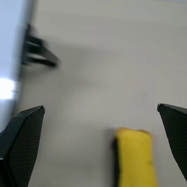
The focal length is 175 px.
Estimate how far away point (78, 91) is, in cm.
25.4
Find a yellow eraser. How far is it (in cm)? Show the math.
Location: (136, 166)
Edges: (113, 165), (154, 165)
Apparent span = 154 - 113 = 41 px
Real span ≈ 4.2 cm
Depth = focal length × real span / apparent span = 175 × 4.2 / 41 = 17.9 cm
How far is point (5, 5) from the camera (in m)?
0.168
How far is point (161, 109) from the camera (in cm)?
10.1
